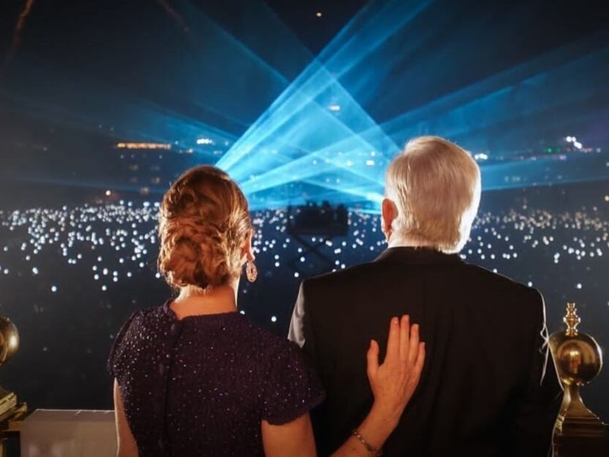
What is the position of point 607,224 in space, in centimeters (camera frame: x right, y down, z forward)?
(630, -8, 1221)

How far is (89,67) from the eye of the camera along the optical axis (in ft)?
30.1

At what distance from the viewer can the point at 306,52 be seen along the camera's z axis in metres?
7.77

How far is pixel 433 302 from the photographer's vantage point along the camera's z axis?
0.95 meters

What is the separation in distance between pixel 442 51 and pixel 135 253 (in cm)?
581

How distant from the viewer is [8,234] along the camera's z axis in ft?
31.0

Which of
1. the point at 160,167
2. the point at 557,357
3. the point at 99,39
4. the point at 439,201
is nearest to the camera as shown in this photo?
the point at 439,201

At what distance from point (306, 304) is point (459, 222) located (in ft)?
0.93

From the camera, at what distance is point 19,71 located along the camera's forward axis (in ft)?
25.6

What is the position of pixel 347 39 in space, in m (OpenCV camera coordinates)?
(0.57, -2.47, 7.71)

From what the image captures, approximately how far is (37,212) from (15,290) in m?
3.71

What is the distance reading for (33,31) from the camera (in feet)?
24.3

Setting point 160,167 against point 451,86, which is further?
point 160,167

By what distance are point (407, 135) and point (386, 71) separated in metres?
1.21

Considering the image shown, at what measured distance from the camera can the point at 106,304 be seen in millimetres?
6538

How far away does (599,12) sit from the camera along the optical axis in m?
7.56

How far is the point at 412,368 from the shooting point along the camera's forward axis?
937 mm

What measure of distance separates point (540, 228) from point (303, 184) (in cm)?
459

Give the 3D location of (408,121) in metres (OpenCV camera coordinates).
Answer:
(1.71, -1.75, 9.70)

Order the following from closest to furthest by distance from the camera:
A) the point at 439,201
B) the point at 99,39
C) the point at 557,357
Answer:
1. the point at 439,201
2. the point at 557,357
3. the point at 99,39

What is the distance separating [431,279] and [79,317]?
5.71 metres
